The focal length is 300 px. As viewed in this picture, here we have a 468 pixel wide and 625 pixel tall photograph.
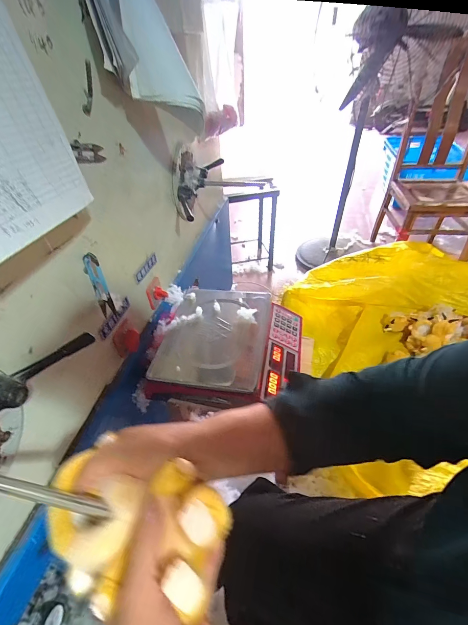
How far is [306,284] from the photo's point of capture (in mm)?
1275

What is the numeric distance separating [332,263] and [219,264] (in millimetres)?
607

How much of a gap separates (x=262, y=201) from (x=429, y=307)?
96.0cm

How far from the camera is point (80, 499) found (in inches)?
9.96

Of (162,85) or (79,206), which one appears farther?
(162,85)

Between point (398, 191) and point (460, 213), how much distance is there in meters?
0.324

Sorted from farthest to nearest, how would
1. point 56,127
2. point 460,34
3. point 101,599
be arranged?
1. point 460,34
2. point 56,127
3. point 101,599

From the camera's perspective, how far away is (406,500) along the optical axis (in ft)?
1.394

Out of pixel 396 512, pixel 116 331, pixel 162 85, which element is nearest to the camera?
pixel 396 512

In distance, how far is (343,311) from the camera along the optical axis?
1.485m

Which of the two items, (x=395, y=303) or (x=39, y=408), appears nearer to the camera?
(x=39, y=408)

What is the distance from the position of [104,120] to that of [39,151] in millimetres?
205

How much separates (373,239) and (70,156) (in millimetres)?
2051

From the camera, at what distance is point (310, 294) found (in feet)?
3.975

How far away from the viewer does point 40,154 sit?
32.7cm

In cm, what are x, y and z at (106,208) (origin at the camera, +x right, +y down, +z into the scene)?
(-21.9, -17.7, 51.0)

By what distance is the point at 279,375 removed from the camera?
63.6 cm

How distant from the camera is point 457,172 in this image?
1.714 meters

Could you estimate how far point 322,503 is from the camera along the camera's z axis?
1.368ft

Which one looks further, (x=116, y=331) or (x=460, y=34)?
(x=460, y=34)

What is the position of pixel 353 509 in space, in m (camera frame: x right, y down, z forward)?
(0.162, 0.268, 0.406)

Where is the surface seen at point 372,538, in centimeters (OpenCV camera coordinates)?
(16.9, 27.5, 36.4)

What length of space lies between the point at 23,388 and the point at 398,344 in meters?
1.334
